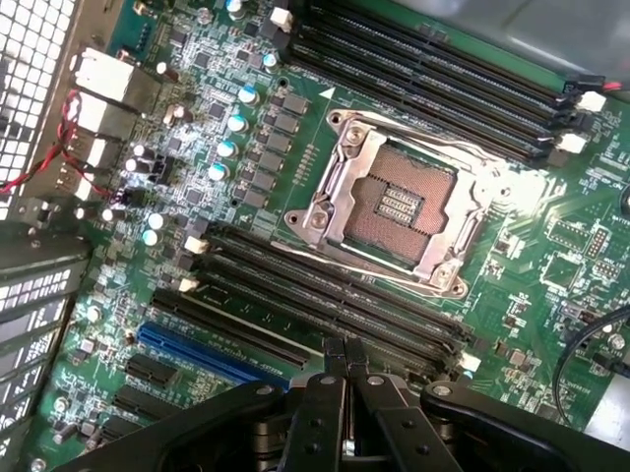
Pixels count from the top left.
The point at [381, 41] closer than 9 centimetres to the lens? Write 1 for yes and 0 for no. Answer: 0
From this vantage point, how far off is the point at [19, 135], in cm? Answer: Roughly 16.0 centimetres.
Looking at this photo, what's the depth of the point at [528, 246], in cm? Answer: I'd say 19.8 centimetres.
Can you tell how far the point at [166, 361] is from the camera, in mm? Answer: That's 216 millimetres.
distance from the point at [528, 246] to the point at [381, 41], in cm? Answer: It's about 12.7 centimetres.
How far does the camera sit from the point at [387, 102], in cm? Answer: I'd say 19.2 centimetres.
